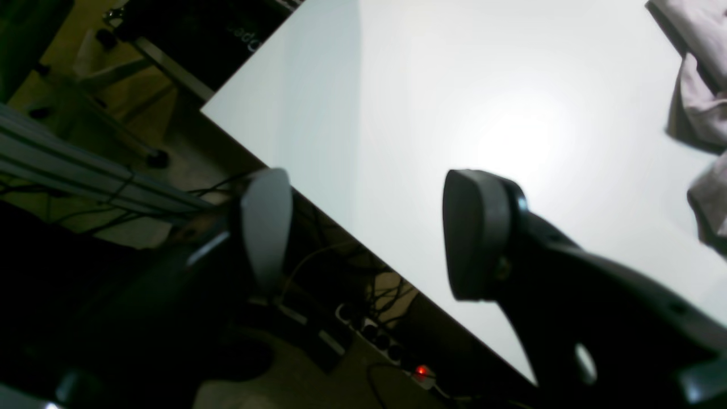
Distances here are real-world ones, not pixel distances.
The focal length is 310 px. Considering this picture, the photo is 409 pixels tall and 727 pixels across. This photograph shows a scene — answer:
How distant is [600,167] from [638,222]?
0.139ft

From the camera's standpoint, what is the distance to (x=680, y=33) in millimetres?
231

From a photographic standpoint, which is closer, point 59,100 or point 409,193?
point 409,193

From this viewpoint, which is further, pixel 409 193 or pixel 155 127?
pixel 155 127

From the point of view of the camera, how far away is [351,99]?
0.820 feet

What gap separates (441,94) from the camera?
0.795 ft

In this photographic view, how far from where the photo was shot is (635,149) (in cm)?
21.0

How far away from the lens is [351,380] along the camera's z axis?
34.11 inches

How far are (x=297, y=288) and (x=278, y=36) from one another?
0.764 m

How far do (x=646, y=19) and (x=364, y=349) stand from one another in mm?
884

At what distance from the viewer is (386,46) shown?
0.854 ft

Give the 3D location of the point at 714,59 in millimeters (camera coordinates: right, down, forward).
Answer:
(253, -109, 220)

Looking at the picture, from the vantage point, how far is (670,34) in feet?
0.760

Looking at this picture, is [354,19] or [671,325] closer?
[671,325]

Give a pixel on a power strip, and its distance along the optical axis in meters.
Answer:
[387,352], 0.779 meters

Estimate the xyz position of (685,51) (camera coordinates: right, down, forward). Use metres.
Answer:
(0.236, -0.117, 0.226)

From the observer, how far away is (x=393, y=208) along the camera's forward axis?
0.221 metres

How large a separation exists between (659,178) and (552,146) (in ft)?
0.226
